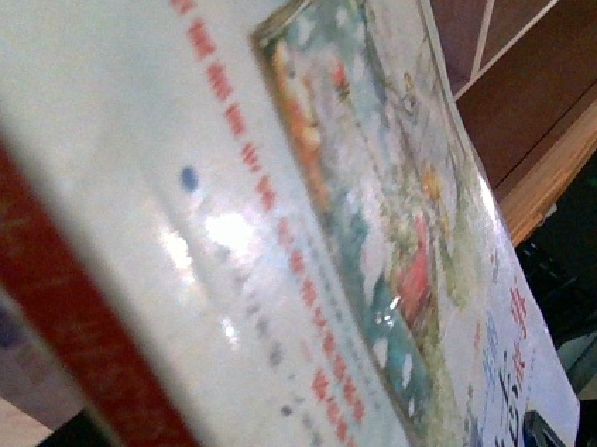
The image puts the reddish-brown cabinet at pixel (x=582, y=82) at a depth of 82 cm.
Pixel (x=522, y=14) is farther from the camera than pixel (x=93, y=206) by 66 cm.
The camera's distance to pixel (x=205, y=298) comes out to 6 cm.
Pixel (x=168, y=136) sits 6 cm from the camera.
distance from pixel (x=93, y=206) to the reddish-brown cabinet at pixel (x=582, y=82) is roughly 92 cm
The distance between the lens and pixel (x=189, y=192) is 6 cm.
